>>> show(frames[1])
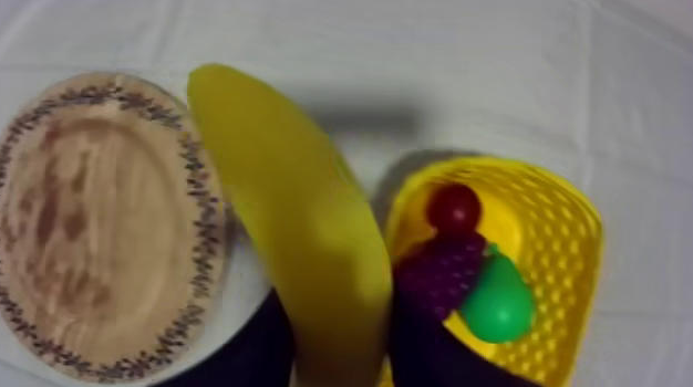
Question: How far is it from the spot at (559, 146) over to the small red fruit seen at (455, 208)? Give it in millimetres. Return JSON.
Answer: {"estimate_mm": 153}

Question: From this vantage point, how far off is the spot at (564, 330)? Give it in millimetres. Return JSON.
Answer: {"estimate_mm": 320}

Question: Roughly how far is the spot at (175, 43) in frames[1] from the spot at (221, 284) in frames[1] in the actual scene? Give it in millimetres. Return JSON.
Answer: {"estimate_mm": 237}

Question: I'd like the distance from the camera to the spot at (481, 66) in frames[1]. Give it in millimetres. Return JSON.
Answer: {"estimate_mm": 400}

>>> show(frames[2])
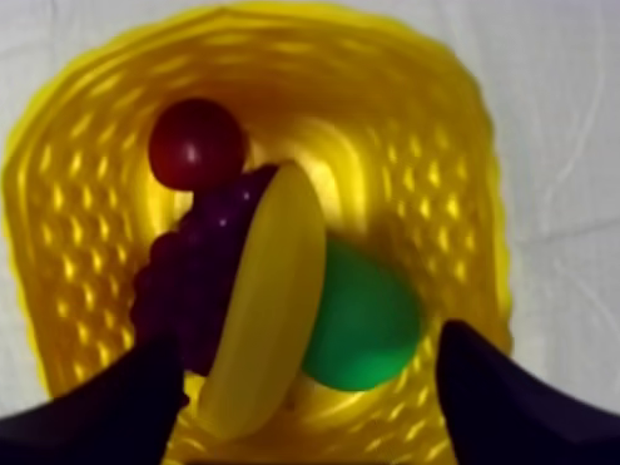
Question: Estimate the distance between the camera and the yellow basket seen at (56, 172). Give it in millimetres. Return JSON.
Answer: {"estimate_mm": 172}

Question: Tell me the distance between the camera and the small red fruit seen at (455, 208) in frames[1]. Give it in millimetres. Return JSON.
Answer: {"estimate_mm": 349}

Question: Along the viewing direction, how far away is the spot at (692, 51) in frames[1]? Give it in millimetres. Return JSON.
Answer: {"estimate_mm": 423}

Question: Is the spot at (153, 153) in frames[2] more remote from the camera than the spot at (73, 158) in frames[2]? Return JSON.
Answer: {"estimate": true}

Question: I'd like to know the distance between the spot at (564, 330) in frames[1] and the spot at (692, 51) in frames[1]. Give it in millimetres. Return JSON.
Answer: {"estimate_mm": 438}

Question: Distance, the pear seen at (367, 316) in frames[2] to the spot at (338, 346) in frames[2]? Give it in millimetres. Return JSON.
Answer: {"estimate_mm": 19}

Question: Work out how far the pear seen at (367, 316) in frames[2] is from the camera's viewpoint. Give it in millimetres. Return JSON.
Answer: {"estimate_mm": 215}

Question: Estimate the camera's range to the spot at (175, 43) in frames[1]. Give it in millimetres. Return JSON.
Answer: {"estimate_mm": 383}

